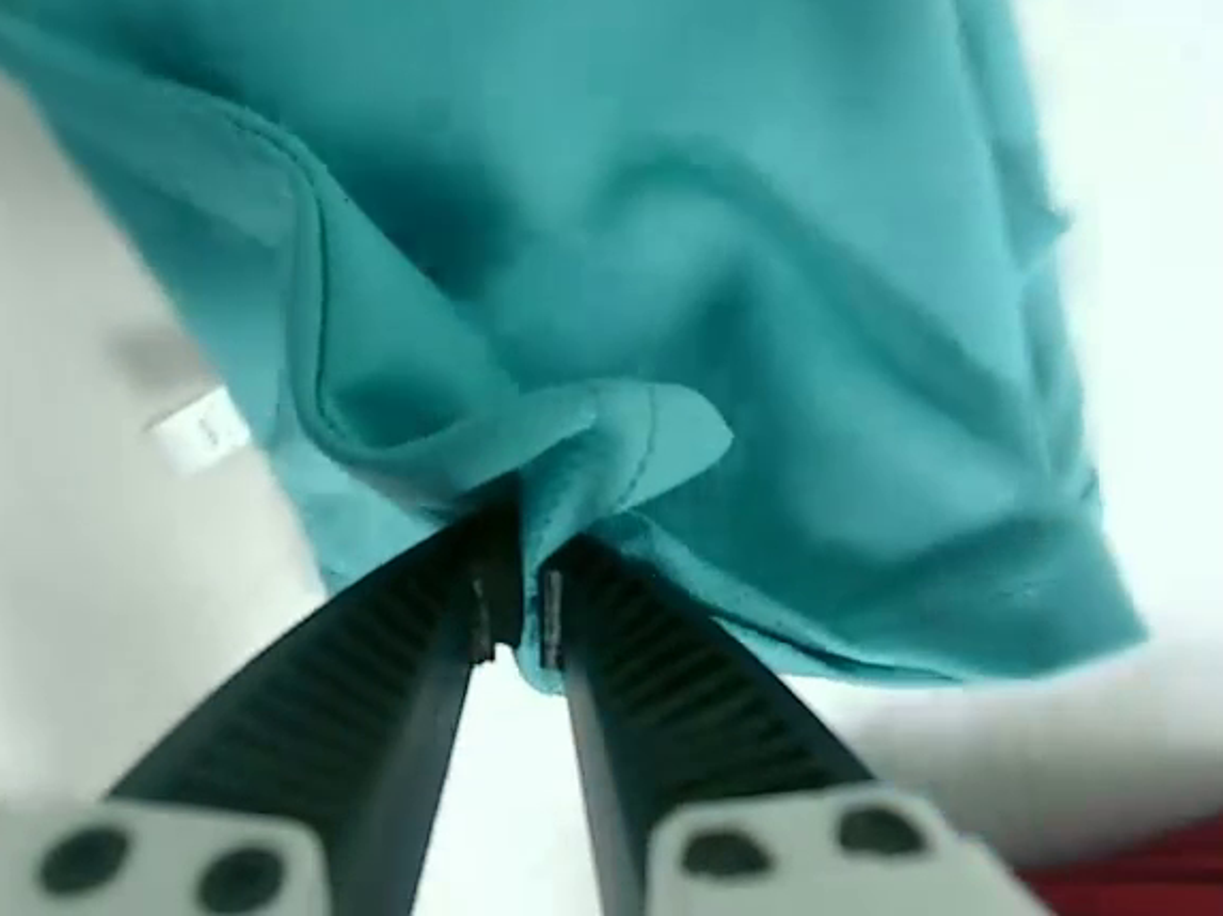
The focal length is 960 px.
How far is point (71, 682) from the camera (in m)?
0.22
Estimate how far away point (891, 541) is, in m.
0.19
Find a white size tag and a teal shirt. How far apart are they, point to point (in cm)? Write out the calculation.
White size tag: pixel (203, 430), depth ≈ 19.0 cm
Teal shirt: pixel (630, 206), depth ≈ 16.3 cm
Difference across the image ≈ 9.1 cm
Depth difference = 19.0 - 16.3 = 2.7 cm
Straight-line distance = √(difference across the image² + depth difference²) = √(9.1² + 2.7²) = 9.5 cm
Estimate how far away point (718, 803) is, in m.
0.08
